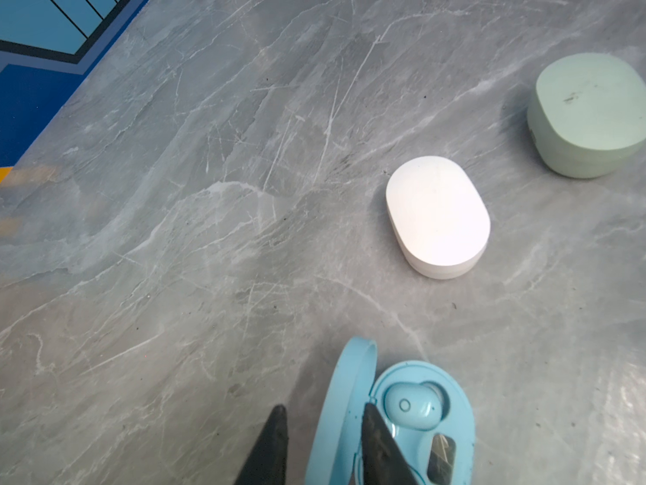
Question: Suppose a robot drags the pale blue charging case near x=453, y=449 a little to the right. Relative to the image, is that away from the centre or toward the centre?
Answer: away from the centre

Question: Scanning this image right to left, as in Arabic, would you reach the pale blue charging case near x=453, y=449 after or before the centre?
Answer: before

